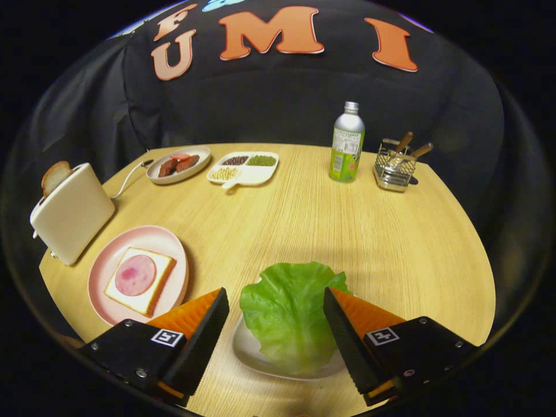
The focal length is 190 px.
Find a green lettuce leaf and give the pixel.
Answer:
(288, 313)

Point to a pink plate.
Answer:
(101, 276)

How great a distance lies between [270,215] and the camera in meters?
0.335

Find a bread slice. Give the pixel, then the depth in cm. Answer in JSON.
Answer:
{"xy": [163, 278], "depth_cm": 21.7}

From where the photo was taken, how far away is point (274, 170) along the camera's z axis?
428 mm

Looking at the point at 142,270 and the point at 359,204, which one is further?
the point at 359,204

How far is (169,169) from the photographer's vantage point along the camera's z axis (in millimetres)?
470

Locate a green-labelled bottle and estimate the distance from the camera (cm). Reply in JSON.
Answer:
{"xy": [347, 145], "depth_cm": 32.6}

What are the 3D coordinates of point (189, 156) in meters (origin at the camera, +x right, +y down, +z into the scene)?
(-0.276, -0.190, 0.527)

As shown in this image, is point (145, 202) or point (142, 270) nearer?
point (142, 270)

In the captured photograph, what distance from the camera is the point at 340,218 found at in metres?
0.320

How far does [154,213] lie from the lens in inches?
14.05

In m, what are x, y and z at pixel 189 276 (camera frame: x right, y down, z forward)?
(-0.130, 0.112, 0.238)

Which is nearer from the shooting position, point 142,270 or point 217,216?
point 142,270

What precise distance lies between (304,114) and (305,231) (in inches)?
19.74

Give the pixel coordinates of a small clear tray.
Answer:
(248, 352)

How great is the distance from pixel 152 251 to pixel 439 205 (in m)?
0.598

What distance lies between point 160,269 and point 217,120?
0.721 meters

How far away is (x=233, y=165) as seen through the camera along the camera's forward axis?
454 millimetres

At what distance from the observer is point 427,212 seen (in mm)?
317

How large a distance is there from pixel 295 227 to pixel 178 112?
0.880 metres

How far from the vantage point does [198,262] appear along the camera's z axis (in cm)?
25.8

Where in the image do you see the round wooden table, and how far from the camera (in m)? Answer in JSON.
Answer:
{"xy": [399, 243], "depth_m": 0.267}
